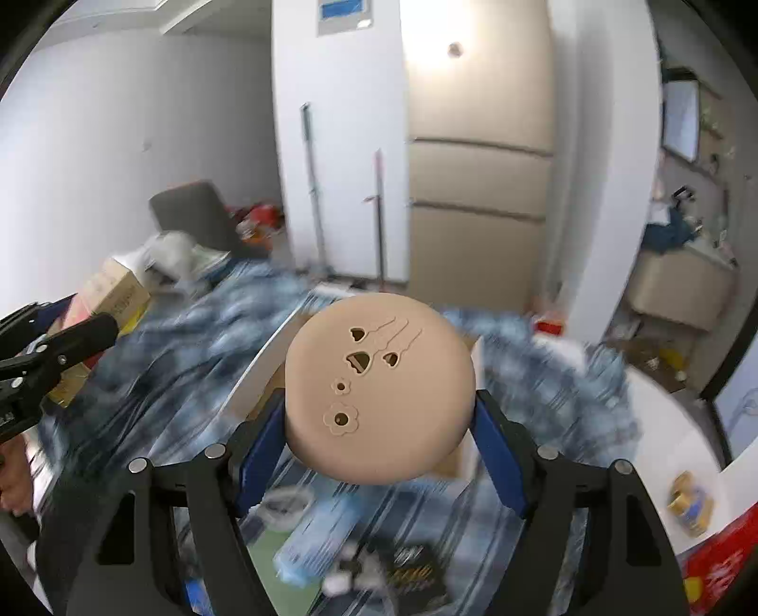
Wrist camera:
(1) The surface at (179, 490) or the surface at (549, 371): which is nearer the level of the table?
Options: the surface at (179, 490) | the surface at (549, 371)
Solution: the surface at (549, 371)
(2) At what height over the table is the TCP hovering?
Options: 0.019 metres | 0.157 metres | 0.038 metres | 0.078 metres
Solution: 0.157 metres
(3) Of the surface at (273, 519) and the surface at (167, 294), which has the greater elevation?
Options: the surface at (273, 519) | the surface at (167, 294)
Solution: the surface at (167, 294)
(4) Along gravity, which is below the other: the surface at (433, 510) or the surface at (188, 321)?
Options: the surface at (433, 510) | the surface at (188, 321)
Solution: the surface at (433, 510)
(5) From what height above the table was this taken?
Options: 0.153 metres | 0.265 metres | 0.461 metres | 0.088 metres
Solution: 0.265 metres
